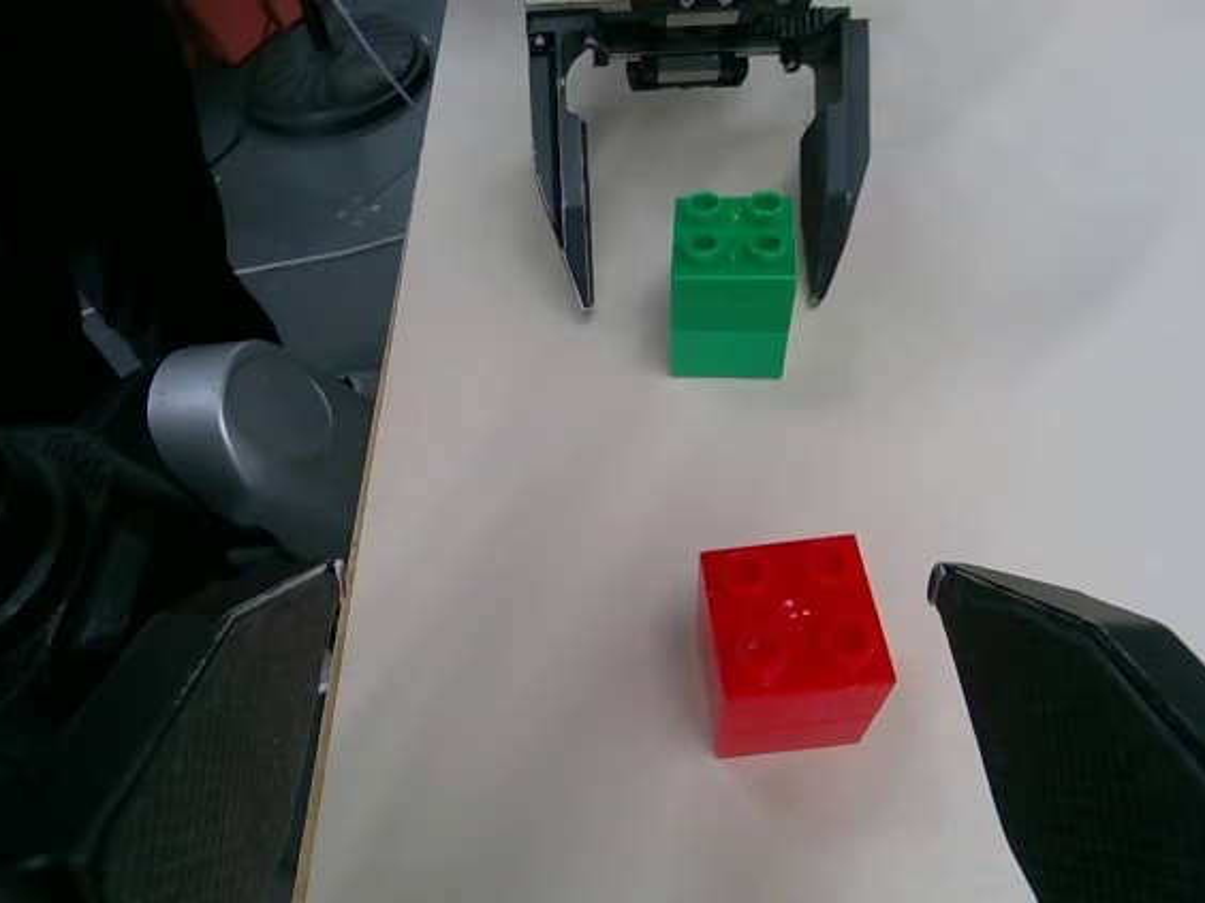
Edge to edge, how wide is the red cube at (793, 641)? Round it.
Around 3 cm

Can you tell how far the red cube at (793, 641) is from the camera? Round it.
Around 15 cm

